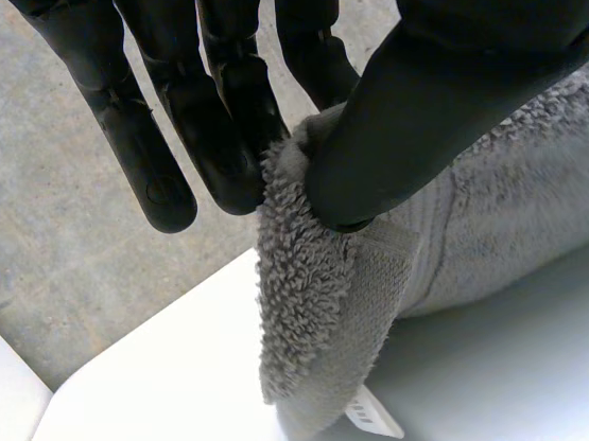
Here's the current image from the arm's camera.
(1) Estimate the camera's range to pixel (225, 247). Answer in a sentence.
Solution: I'd say 66 cm.
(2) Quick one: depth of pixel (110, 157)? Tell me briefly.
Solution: 59 cm, roughly.
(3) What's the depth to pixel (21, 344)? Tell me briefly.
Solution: Depth: 58 cm.
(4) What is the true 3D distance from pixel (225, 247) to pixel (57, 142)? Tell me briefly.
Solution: roughly 28 cm
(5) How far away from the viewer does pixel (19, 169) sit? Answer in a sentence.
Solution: That's 56 cm.
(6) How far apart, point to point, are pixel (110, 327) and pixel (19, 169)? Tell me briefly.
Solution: approx 26 cm
